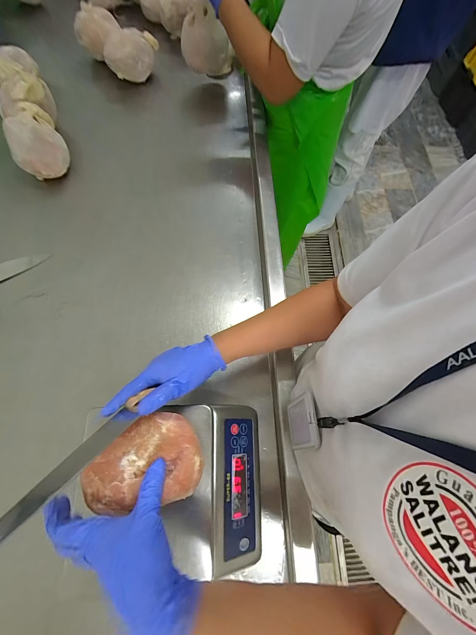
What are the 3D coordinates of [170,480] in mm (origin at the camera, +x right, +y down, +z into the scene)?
(-74, 179, 295)

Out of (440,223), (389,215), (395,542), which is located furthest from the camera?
(389,215)

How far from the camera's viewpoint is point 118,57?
2.614ft

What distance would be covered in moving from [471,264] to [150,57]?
114.3 centimetres

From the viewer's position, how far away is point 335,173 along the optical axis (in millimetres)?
1290

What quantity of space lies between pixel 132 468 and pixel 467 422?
1.024ft

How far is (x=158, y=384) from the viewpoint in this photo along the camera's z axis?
13.91 inches

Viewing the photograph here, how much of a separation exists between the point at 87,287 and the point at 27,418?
0.280 metres

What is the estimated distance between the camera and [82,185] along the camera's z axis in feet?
2.396

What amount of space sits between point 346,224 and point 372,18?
122.4 centimetres

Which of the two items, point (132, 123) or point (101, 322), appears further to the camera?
point (132, 123)

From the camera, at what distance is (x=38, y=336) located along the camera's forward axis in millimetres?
556

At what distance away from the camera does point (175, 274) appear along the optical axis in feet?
2.014

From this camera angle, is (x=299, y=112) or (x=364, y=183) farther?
(x=364, y=183)

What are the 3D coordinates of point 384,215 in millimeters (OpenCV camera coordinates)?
(888, -615, 1632)

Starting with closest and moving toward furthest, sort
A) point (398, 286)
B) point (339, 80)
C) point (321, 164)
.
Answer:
point (398, 286), point (339, 80), point (321, 164)

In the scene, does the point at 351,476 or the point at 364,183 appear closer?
the point at 351,476

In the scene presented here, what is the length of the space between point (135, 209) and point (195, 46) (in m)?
0.552

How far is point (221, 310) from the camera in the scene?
57.8 cm

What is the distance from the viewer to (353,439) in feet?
0.792

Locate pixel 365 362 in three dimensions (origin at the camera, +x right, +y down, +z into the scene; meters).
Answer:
(0.114, 0.040, 0.239)

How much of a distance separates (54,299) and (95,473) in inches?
16.79

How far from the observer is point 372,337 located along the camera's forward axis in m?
0.236
